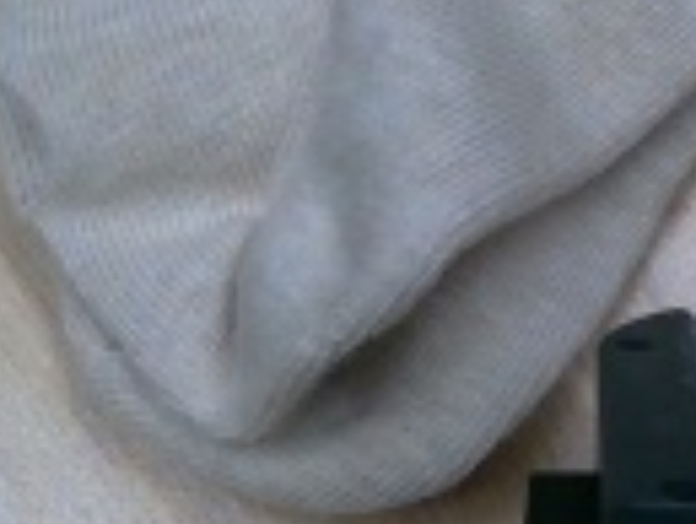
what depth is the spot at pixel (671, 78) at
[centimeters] 12.6 centimeters
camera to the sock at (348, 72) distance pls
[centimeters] 12.9 centimeters
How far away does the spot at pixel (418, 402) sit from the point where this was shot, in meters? 0.103 meters
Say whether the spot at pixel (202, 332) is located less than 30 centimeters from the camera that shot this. yes
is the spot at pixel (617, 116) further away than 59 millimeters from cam yes
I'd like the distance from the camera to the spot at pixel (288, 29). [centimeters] 13.5 centimeters
